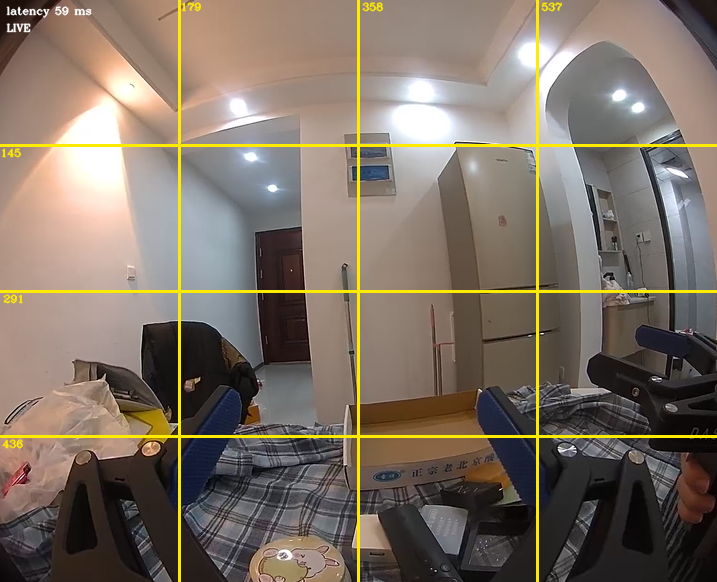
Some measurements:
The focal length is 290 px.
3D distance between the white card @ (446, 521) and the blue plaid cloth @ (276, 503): 0.189 metres
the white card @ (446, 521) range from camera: 0.186 metres
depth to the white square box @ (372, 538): 0.177 metres
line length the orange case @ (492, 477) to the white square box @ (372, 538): 0.135 metres
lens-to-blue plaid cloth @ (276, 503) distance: 0.251 metres
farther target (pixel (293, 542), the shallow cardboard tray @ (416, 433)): the shallow cardboard tray @ (416, 433)
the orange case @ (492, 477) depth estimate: 0.222 metres
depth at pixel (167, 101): 1.366 metres
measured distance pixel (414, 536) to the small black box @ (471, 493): 0.073 metres
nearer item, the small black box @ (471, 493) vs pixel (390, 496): the small black box @ (471, 493)
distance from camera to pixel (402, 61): 1.524 metres
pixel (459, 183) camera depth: 1.408 metres
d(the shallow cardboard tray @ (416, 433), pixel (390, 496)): 0.159 metres
